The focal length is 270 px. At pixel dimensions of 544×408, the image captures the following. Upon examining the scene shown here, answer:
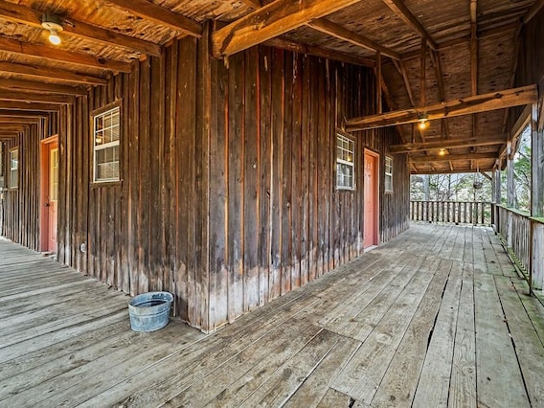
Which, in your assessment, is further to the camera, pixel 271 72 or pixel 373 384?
pixel 271 72

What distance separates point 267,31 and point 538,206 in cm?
392

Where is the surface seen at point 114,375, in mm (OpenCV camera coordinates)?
(-1030, 1127, 1826)

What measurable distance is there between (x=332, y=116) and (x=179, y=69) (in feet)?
8.29

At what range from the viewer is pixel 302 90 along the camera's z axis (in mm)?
3673

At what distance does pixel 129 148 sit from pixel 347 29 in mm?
3106

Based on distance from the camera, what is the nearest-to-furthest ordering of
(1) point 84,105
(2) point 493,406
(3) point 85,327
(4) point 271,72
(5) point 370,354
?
(2) point 493,406, (5) point 370,354, (3) point 85,327, (4) point 271,72, (1) point 84,105

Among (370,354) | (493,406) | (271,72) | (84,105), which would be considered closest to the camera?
(493,406)

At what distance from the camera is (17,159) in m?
6.65

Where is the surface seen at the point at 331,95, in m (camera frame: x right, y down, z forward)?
(0.96, -1.73, 4.36)

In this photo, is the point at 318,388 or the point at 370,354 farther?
the point at 370,354

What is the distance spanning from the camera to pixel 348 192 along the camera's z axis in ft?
16.1

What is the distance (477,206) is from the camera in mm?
11057

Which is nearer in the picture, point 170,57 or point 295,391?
point 295,391

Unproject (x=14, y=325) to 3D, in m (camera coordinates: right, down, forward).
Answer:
(-2.33, 1.10, 2.55)

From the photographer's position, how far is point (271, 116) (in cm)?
314

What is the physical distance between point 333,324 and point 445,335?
94 centimetres

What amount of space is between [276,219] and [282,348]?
56.6 inches

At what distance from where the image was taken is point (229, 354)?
2049 millimetres

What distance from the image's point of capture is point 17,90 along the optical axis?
3.98 metres

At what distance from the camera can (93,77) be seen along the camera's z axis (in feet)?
11.8

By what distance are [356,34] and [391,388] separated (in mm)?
4024

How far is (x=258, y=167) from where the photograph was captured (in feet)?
9.72
